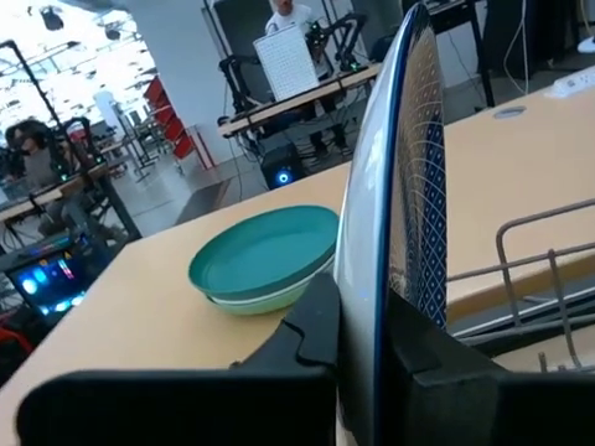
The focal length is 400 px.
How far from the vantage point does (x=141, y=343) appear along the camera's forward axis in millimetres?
638

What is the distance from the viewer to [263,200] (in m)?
1.144

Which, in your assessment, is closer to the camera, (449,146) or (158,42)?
(449,146)

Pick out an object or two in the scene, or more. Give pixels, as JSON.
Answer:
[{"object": "blue plate", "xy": [402, 174]}]

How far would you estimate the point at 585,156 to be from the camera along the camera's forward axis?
646 millimetres

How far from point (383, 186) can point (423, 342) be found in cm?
3.0

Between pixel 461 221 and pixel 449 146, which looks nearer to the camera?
pixel 461 221

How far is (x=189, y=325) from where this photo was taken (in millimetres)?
637

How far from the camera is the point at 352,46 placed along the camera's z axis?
3.022 metres

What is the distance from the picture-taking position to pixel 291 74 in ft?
9.239

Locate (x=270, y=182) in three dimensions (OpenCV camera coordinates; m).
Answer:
(-0.182, -0.274, 2.738)

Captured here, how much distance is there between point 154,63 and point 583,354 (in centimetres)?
536.8

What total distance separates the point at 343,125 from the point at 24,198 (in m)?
2.510

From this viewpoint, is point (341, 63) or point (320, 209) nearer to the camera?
point (320, 209)

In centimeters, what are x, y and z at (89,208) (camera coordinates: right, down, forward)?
(-160.6, -11.0, 309.0)

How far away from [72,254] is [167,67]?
3.091 metres

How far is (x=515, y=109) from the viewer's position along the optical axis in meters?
1.012

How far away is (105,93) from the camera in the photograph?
4.718m
